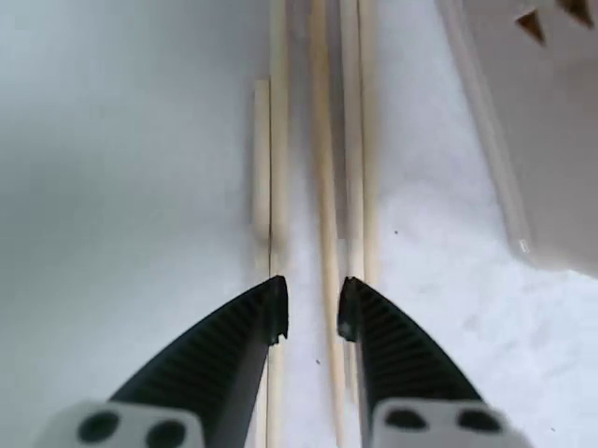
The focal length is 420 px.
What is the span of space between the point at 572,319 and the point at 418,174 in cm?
9.0

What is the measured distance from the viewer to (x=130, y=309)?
5.93 inches

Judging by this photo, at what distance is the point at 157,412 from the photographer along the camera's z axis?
7.6 centimetres

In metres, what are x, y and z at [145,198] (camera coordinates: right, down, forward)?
(-0.051, -0.007, 0.145)

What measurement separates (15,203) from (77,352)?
0.182 ft

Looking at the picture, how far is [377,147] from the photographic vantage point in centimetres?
15.4

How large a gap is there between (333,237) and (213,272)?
45 mm

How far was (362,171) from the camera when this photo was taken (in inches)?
6.08

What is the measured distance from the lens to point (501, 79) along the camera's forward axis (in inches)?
5.57

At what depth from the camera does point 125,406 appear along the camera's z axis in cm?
7.7

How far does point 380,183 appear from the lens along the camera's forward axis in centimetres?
15.7

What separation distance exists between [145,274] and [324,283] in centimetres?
6.5

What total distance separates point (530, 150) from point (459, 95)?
0.03 metres

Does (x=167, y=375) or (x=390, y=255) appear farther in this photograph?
(x=390, y=255)

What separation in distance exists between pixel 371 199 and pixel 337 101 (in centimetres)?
3.7

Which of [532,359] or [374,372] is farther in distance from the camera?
[532,359]

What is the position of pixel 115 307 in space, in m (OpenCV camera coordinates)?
(-0.063, 0.031, 0.150)

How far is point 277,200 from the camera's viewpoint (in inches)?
6.00

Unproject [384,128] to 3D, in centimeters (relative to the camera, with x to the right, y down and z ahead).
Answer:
(3.3, -3.3, 15.4)

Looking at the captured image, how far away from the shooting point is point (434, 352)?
9.9cm

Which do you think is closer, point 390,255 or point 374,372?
point 374,372
